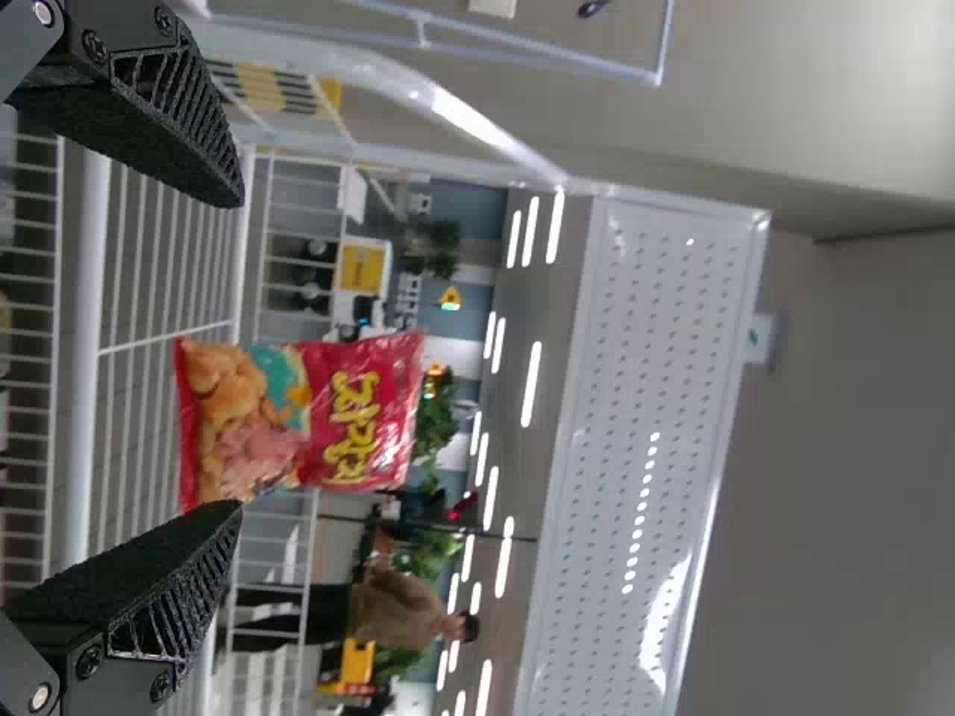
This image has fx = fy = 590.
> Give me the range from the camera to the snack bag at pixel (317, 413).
approximately 0.519 m
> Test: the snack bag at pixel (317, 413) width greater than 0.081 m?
yes
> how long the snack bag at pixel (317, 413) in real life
approximately 0.207 m
